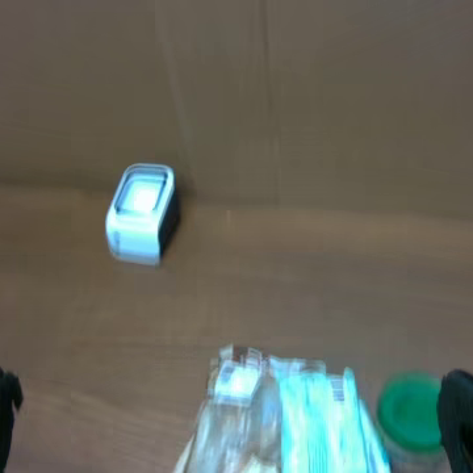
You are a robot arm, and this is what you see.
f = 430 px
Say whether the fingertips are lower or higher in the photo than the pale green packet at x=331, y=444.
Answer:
higher
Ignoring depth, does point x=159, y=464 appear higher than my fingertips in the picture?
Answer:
no
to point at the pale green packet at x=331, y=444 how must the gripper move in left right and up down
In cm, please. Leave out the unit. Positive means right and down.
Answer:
[8.4, 25.2]
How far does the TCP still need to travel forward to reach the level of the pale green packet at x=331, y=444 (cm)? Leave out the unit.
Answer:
19.2
